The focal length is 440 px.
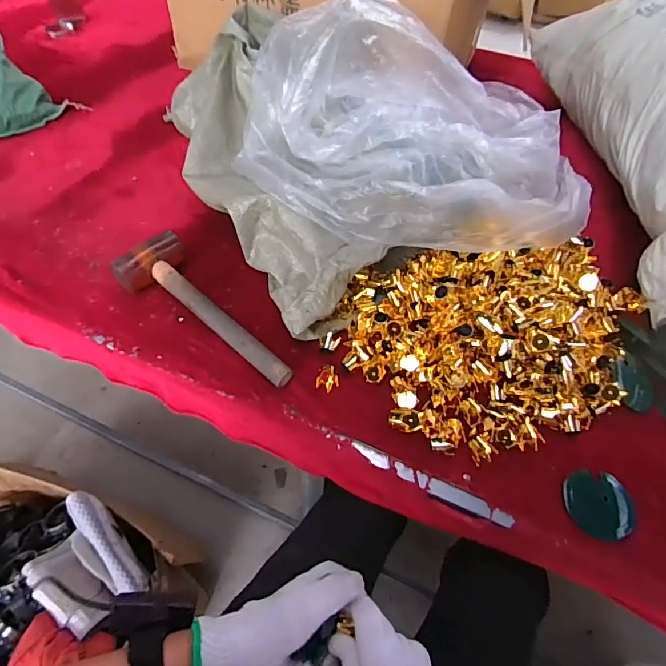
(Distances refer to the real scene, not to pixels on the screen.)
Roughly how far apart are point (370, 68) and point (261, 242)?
28.0 cm

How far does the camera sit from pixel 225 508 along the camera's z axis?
1.24 meters

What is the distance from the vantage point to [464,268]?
2.146 feet

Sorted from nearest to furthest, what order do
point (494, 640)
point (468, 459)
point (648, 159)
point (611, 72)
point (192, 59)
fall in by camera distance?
point (468, 459) → point (494, 640) → point (648, 159) → point (611, 72) → point (192, 59)

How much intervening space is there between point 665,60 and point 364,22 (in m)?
0.52

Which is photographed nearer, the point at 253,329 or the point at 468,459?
the point at 468,459

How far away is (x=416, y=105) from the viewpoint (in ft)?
2.10

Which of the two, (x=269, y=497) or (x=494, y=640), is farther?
(x=269, y=497)

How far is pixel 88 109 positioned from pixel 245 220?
0.63 metres

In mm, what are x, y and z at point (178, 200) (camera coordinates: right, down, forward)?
(-280, -240, 798)

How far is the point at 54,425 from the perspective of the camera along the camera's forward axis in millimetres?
1293

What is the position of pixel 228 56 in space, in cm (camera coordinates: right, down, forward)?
(-19.0, -50.4, 80.3)

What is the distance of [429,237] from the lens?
23.26 inches

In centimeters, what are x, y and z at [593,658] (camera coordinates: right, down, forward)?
(55.3, 69.2, 93.5)

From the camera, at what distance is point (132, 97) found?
1.03m

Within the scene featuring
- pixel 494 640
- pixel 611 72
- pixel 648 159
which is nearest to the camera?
pixel 494 640

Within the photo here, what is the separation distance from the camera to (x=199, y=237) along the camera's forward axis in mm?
754

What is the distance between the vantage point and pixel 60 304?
638 mm

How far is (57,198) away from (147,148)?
0.686 feet

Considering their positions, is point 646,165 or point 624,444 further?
point 646,165

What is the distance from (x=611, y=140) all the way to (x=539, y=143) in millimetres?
227

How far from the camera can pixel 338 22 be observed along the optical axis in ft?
1.87

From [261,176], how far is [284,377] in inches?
11.61
